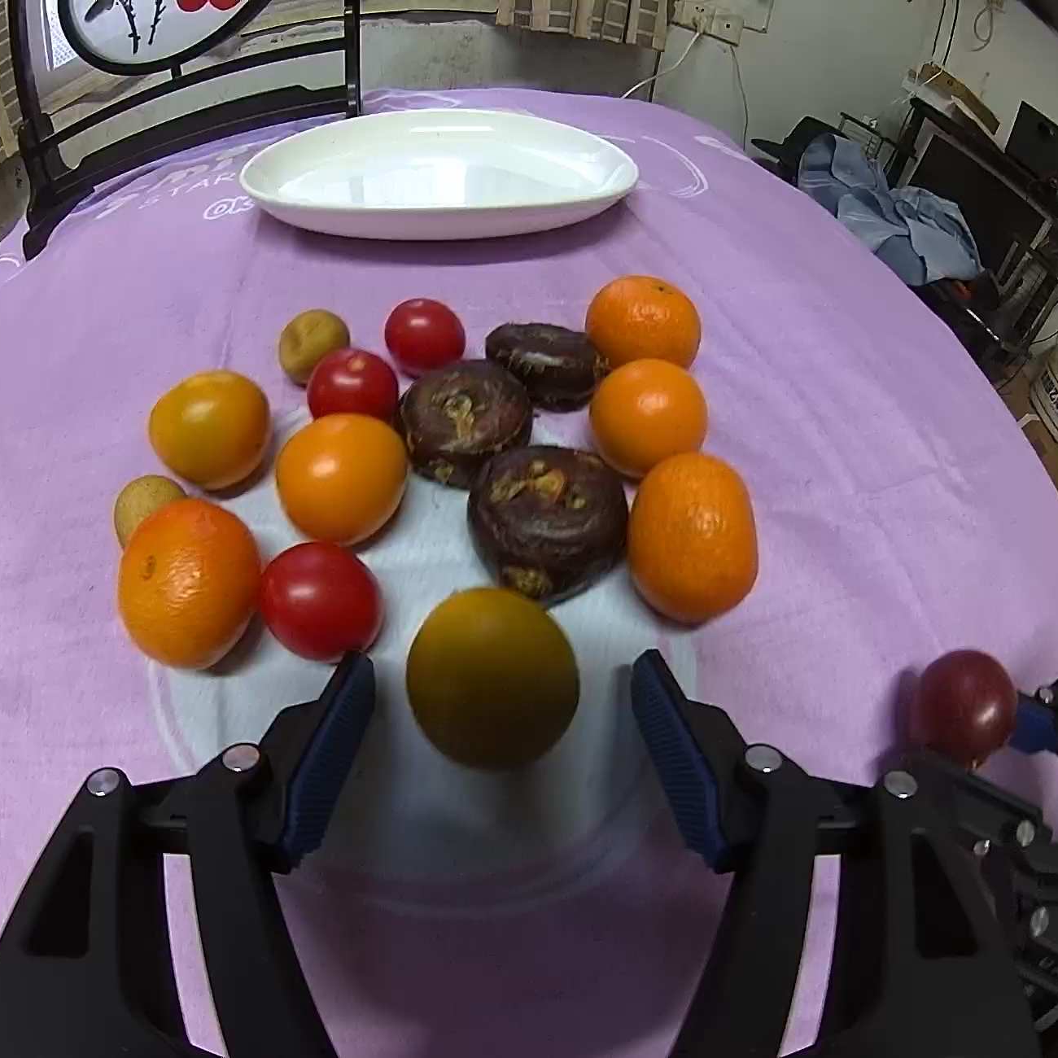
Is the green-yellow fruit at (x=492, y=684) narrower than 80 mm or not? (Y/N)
Y
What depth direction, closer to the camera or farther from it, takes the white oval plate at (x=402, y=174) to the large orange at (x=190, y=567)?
closer
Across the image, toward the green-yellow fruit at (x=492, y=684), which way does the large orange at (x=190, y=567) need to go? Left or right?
right
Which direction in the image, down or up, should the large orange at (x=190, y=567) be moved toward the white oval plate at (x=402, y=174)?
up
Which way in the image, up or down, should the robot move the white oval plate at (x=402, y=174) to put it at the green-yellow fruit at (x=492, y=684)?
down
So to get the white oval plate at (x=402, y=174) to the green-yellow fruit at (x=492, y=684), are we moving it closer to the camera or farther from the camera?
closer
